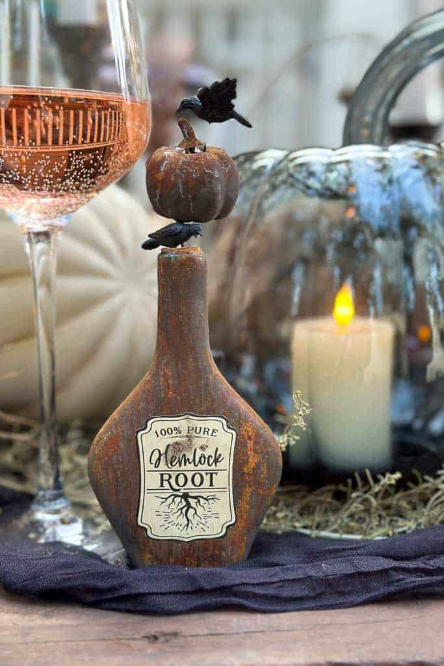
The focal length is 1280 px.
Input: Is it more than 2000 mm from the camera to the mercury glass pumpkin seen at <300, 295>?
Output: No
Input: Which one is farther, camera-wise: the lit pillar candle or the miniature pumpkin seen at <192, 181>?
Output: The lit pillar candle
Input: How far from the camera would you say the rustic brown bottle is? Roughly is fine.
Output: Approximately 512 mm
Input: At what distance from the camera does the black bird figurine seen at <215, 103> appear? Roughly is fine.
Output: Approximately 502 mm
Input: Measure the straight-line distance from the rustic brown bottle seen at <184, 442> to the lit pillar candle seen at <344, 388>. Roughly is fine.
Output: Approximately 107 mm
